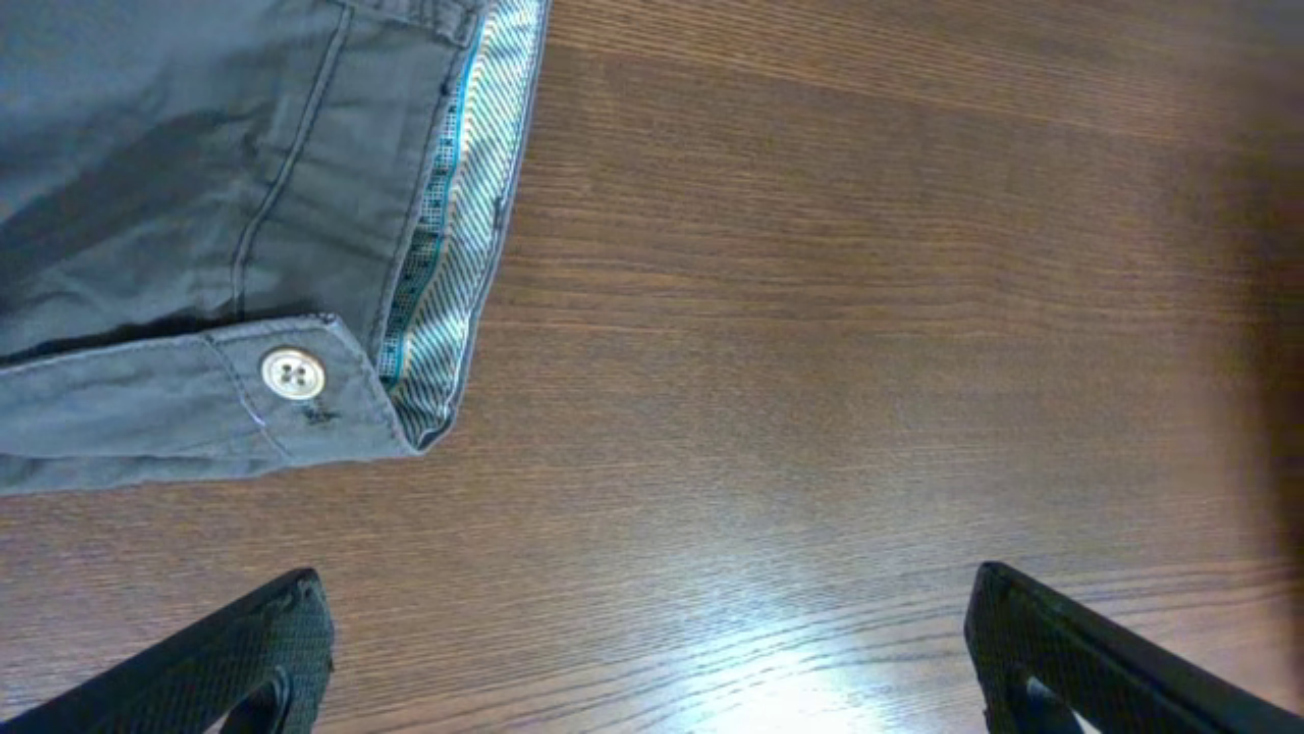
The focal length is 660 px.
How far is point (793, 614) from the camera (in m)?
0.298
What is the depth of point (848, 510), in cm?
30.4
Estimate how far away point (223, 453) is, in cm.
17.9
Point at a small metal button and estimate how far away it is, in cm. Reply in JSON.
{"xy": [292, 368], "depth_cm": 16.7}
